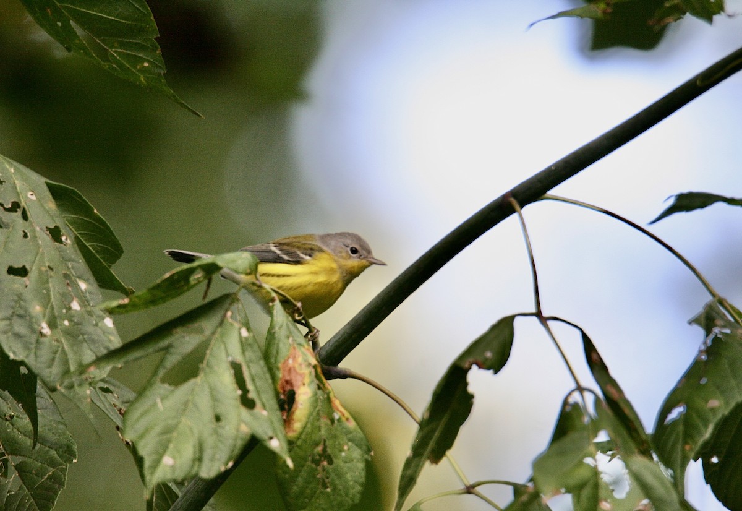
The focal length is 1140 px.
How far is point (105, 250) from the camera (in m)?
0.65
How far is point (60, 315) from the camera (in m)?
0.59
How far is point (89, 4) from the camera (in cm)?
64.3
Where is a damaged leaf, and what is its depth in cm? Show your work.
Position in the image: (201, 399)
Endpoints: (177, 480), (229, 295)
Apparent span = √((229 - 177)² + (480 - 295)²) = 192 px
Actual span ≈ 9.7 cm
Distance from the camera = focal length × actual span / apparent span = 1140 × 9.7 / 192 = 57.6 cm
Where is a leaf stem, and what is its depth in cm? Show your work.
Position in the image: (538, 295)
Endpoints: (511, 197), (578, 388)
Apparent span = √((578 - 511)² + (388 - 197)²) = 202 px
Actual span ≈ 10.8 cm
Distance from the camera = focal length × actual span / apparent span = 1140 × 10.8 / 202 = 61.0 cm
